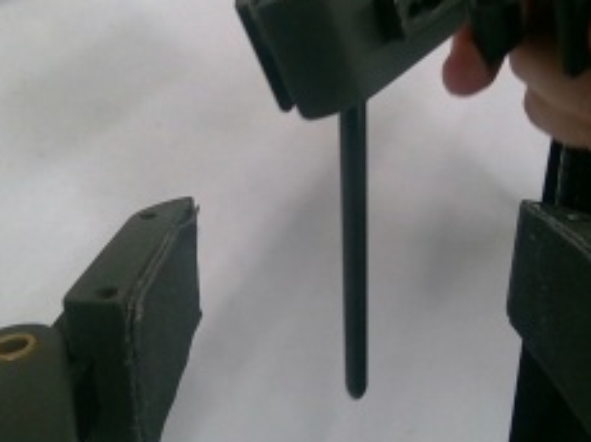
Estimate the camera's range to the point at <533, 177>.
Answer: 35.6 cm.
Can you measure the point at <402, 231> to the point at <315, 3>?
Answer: 17.9 cm.
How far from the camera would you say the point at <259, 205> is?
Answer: 22.2 cm.
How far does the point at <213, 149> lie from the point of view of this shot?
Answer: 22.5 cm.
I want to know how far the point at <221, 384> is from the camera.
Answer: 17.2 cm.
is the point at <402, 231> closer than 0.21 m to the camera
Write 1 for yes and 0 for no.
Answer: 0
